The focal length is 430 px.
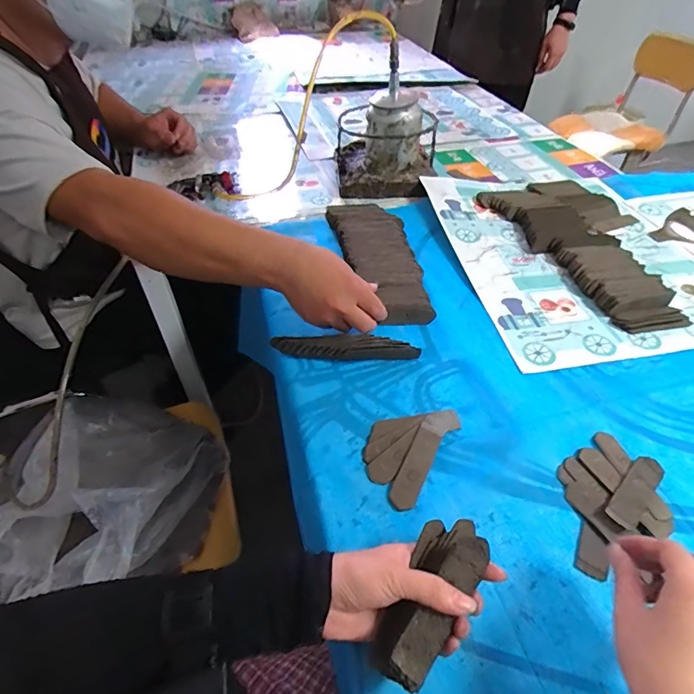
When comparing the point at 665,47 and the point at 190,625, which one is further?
the point at 665,47

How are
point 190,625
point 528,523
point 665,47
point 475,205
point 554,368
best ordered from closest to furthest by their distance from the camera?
1. point 190,625
2. point 528,523
3. point 554,368
4. point 475,205
5. point 665,47

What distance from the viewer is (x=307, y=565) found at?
1.057 ft

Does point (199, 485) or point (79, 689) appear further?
point (199, 485)

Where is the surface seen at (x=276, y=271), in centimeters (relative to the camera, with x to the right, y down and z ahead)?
(-8.4, -9.0, 51.7)

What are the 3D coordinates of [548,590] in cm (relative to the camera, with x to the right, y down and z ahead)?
(17.0, 20.5, 36.7)

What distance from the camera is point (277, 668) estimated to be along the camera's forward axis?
1.672ft

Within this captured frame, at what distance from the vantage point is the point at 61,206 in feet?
1.766

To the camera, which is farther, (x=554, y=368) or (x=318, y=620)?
(x=554, y=368)

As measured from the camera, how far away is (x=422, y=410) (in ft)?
1.619

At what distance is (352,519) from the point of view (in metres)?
0.404

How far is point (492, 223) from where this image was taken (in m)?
0.744

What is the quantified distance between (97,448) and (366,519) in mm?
573

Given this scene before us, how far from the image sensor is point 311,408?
0.491 metres

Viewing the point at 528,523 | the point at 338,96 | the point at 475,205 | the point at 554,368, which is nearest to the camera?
the point at 528,523

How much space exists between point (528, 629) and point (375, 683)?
128mm

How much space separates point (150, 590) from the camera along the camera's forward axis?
0.337 meters

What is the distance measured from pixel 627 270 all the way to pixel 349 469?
502mm

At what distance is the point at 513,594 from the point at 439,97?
1.215 metres

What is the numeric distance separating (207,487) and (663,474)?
64.6 cm

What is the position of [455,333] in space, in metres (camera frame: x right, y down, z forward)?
(0.143, -0.018, 0.573)

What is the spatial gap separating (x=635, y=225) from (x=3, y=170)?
3.071 feet

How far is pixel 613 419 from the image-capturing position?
0.478m
